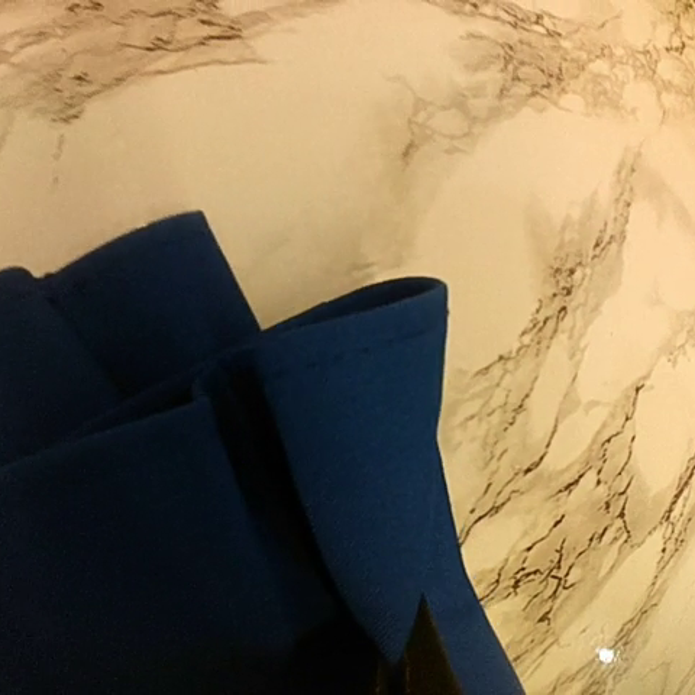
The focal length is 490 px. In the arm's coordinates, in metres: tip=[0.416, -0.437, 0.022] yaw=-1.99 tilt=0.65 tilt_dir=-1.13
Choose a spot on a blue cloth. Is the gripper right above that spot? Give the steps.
Blue cloth: pixel (167, 485)
Where the gripper would land: (375, 594)
Gap right in the image ≈ -0.042 m
Gap up in the image ≈ 0.031 m
Image right, in the arm's axes = (cos(yaw), sin(yaw)) = (cos(-1.99), sin(-1.99)) = (-0.407, -0.913)
Image up, in the arm's axes = (-sin(yaw), cos(yaw)) = (0.913, -0.407)
Move = gap right × image right + gap up × image up = -0.042 × (-0.407, -0.913) + 0.031 × (0.913, -0.407) = (0.045, 0.026) m
Goal = tip + move = (0.416, -0.437) + (0.045, 0.026) = (0.461, -0.411) m
Length of the move = √(0.045² + 0.026²) = 0.052 m
Lined up (within 0.02 m)? 0.052 ≥ 0.02, so no
